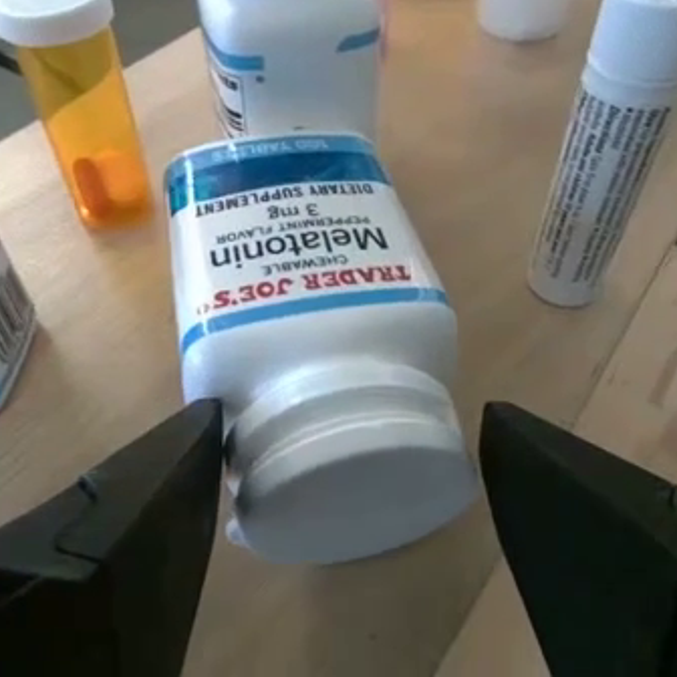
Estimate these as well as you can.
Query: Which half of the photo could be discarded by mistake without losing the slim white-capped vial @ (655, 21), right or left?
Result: left
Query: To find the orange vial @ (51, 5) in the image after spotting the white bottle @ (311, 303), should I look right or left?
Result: left
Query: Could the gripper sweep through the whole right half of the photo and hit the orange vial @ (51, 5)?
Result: no
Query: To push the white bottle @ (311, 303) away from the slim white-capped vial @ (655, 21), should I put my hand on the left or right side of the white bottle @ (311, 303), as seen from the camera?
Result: right
